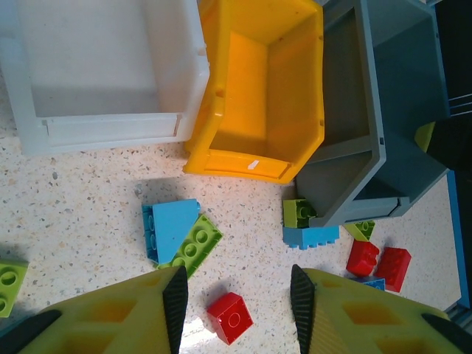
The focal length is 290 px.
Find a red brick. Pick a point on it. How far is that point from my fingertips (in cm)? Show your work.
Where the fingertips would meet: pixel (239, 282), depth ~ 9.3 cm
Red brick: pixel (230, 318), depth ~ 26.4 cm
Forward = object depth - fingertip depth = 26.4 - 9.3 = 17.1 cm
Right of the fingertips ~ -0.6 cm
Down from the fingertips ~ 9.7 cm
Distance = sqrt(forward**2 + right**2 + down**2) = sqrt(17.1**2 + (-0.6)**2 + 9.7**2) = 19.7 cm
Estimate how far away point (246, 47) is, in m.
0.33
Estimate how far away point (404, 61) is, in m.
0.38
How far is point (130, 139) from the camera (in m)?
0.21
